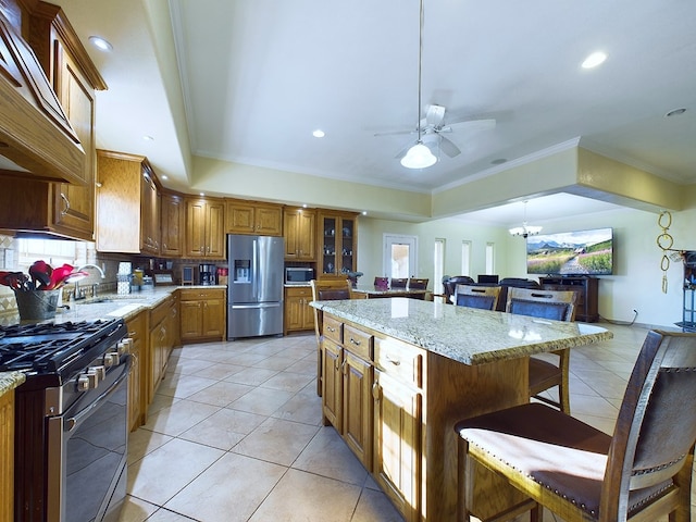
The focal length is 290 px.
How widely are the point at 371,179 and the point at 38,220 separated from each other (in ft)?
14.5

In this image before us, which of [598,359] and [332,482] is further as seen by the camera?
[598,359]

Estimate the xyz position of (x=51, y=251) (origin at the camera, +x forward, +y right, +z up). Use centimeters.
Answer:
(225, -229, 7)

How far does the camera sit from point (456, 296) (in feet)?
7.86

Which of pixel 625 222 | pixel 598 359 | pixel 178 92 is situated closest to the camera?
pixel 178 92

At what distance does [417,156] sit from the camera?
2.29 m

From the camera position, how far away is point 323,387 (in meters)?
2.09

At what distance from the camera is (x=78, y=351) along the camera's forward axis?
1.03 m

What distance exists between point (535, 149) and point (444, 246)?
163 inches

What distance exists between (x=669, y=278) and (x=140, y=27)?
8593 mm

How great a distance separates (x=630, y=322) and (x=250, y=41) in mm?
8440

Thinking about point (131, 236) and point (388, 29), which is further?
point (131, 236)

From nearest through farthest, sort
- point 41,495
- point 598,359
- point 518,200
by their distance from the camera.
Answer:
point 41,495, point 598,359, point 518,200

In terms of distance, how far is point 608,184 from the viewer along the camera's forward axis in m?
3.90

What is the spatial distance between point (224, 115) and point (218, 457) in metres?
3.08

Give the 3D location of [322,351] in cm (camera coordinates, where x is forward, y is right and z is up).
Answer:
(218, -19, -68)

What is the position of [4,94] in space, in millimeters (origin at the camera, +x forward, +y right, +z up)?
(771, -906, 441)

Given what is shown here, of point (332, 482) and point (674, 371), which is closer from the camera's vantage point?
point (674, 371)

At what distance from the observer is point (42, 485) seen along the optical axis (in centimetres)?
85

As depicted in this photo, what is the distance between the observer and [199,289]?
427 cm

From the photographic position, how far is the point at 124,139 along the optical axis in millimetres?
2588

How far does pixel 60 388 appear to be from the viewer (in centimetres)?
89

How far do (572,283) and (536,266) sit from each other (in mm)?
1070
